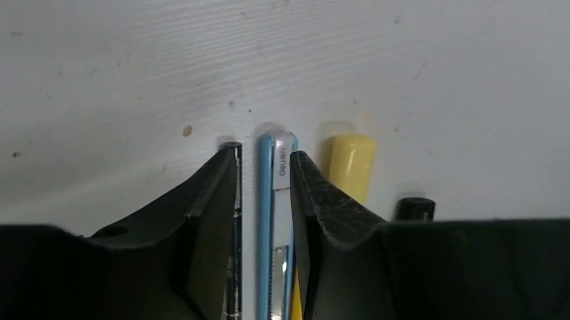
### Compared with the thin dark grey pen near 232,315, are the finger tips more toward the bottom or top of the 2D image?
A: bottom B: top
B

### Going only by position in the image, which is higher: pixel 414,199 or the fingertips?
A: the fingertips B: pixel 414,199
A

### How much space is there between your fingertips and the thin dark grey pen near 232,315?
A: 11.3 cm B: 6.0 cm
A

